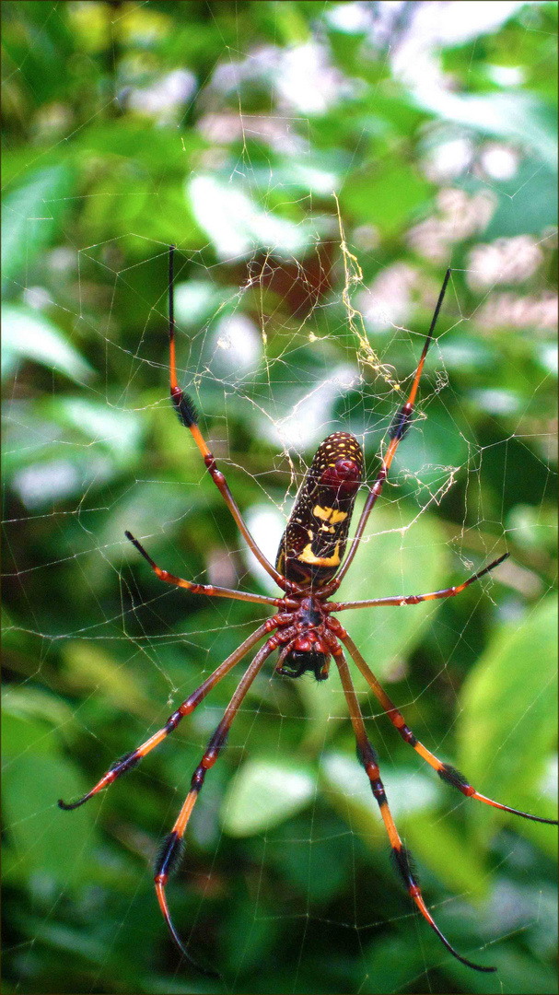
How long is the golden orb weaver spider at pixel (x=302, y=624) in actual size in cm? A rough figure will do.
That's around 11 cm.

